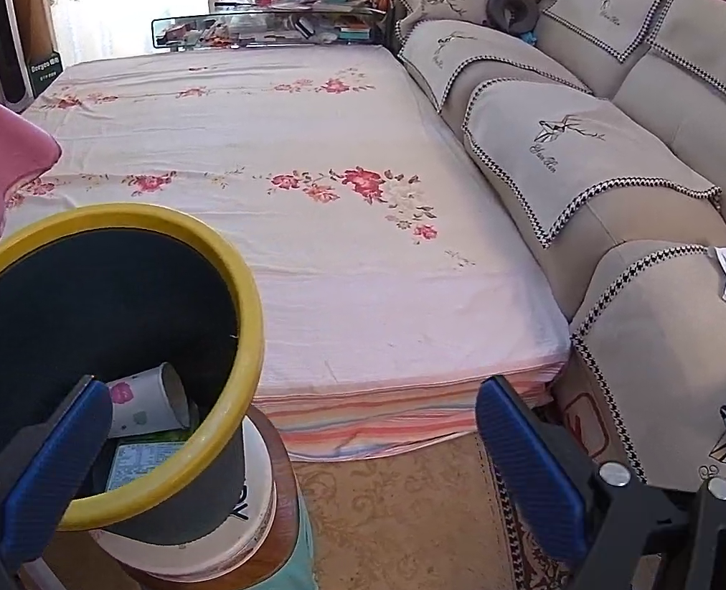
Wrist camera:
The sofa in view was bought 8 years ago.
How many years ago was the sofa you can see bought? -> The sofa was bought 8 years ago.
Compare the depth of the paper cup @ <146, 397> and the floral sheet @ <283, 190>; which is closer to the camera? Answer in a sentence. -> Comparing how far the paper cup @ <146, 397> and the floral sheet @ <283, 190> are from the camera, the nearer is the paper cup.
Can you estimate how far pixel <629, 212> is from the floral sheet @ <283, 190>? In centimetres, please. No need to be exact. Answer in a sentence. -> The distance separating the floral sheet @ <283, 190> and pixel <629, 212> is roughly 82 centimetres.
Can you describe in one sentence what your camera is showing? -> Two blue-padded gripper fingers are in view, with a dark bin with a yellow rim on the left, a table or bed covered by a floral cloth ahead, and a beige sofa along the right.
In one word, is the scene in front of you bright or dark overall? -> Bright
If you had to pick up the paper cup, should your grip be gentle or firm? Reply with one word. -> Gentle
